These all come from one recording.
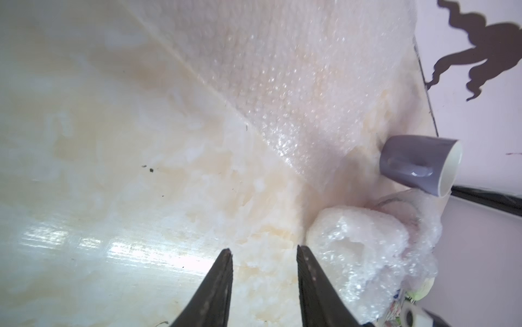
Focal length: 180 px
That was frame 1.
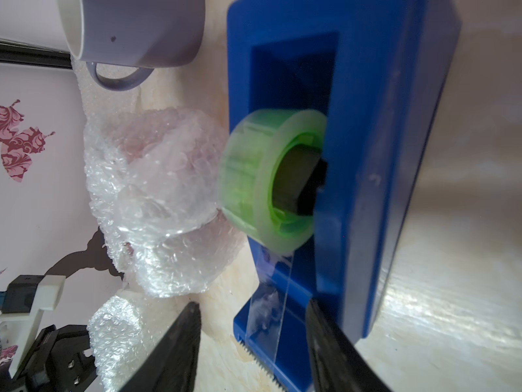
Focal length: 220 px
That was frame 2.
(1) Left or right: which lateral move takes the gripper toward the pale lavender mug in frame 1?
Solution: right
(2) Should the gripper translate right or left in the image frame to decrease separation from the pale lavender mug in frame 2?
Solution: left
